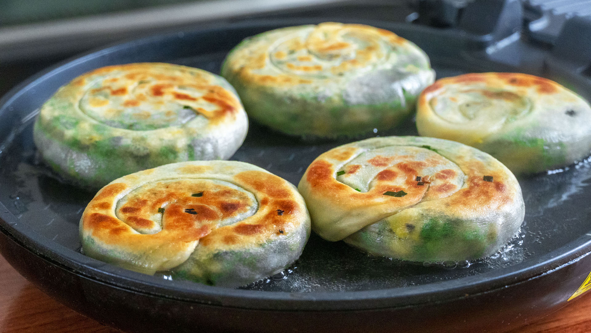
Taking its longest dimension, the pale undercooked pancake @ x=199, y=221 measures about 10 cm.
